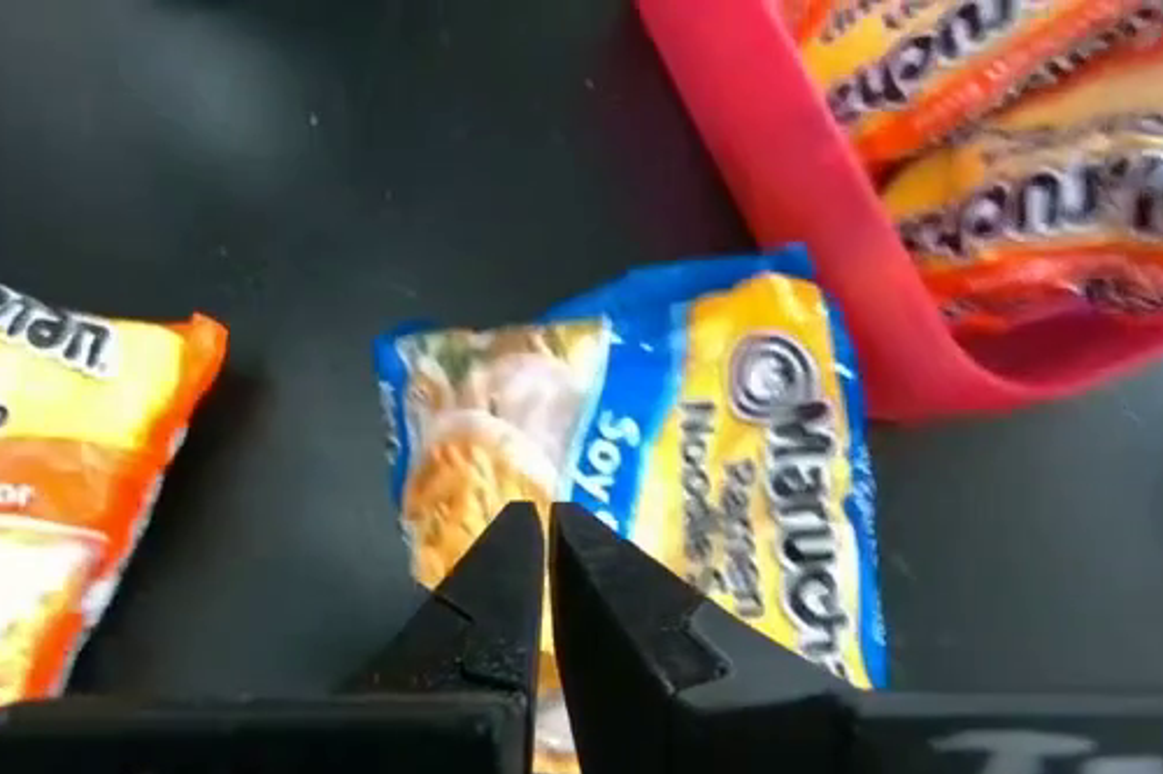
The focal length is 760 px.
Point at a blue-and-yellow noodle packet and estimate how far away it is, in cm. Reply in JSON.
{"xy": [659, 407], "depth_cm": 17.4}
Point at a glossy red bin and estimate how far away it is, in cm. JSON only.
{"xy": [938, 375], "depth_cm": 15.1}
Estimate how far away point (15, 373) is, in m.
0.17
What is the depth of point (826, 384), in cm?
17.4
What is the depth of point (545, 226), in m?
0.22
